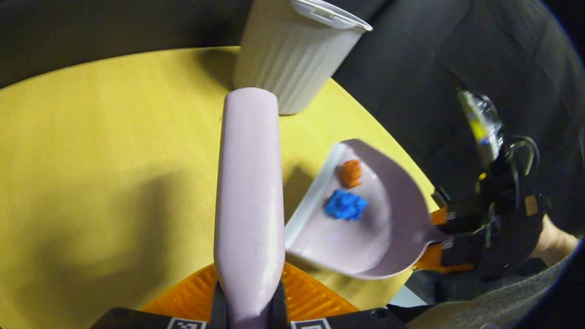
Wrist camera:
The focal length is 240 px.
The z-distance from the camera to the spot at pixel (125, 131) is 0.26m.
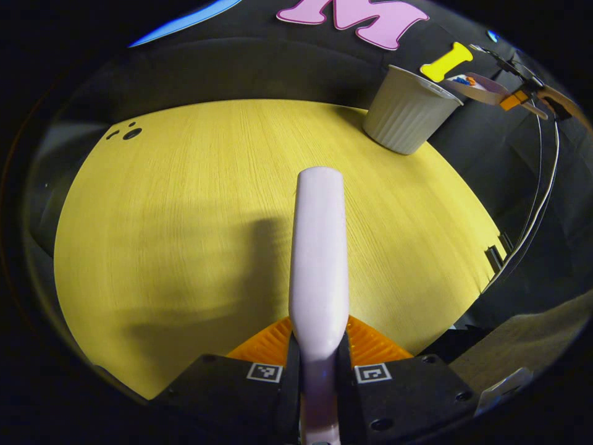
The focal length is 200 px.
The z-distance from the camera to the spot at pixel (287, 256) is 0.23m.
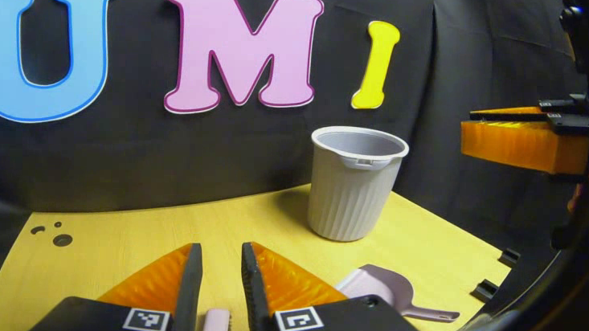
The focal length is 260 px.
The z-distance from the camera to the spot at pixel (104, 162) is 0.38m.
